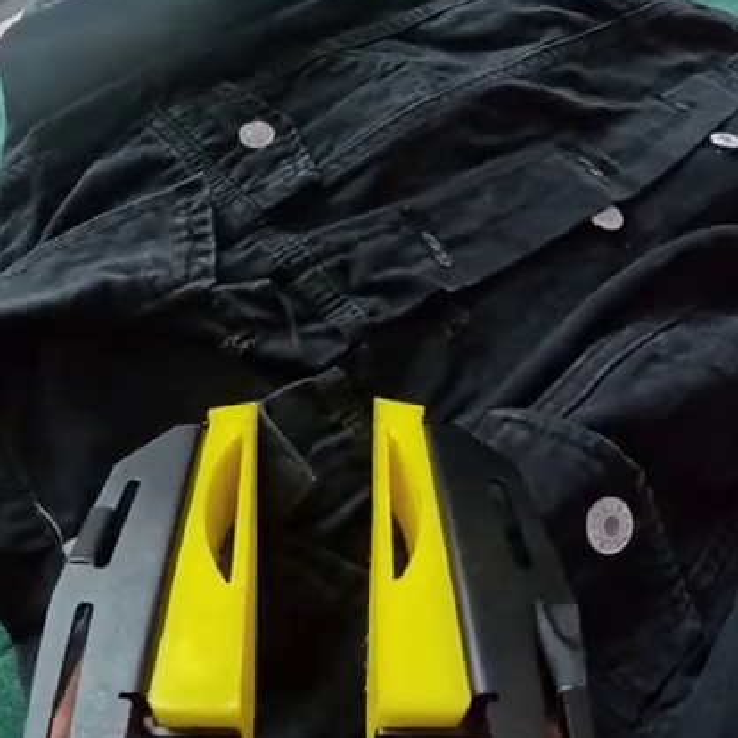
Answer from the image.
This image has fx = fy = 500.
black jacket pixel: (526, 227)
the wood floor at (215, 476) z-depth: Not in frame
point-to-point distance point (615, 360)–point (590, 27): 255 millimetres
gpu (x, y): Not visible
